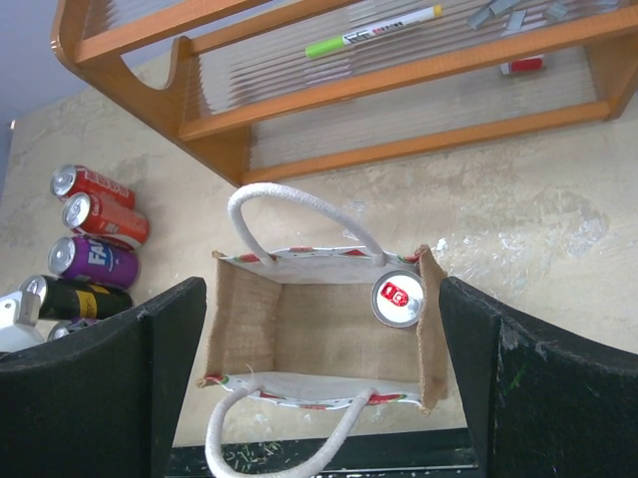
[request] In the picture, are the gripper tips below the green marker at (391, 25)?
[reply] Yes
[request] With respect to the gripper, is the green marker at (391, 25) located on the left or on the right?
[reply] Right
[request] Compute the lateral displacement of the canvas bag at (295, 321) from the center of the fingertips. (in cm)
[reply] Left 3.8 cm
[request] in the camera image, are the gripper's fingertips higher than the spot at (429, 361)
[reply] Yes
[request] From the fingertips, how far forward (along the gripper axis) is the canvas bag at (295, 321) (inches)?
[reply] About 6.4 in
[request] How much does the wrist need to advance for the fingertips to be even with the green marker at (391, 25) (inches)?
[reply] About 13.0 in
